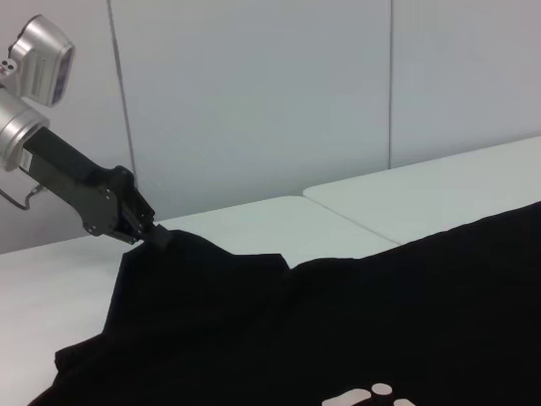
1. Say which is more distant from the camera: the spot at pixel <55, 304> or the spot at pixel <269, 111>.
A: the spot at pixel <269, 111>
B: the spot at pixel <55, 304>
A
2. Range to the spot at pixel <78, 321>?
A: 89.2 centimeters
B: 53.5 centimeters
B
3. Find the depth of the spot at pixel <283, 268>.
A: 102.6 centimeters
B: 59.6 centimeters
B
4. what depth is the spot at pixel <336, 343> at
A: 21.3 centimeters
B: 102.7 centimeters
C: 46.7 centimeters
C
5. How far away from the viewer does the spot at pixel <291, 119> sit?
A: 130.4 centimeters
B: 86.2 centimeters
B
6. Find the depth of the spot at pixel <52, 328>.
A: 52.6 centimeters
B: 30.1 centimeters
A
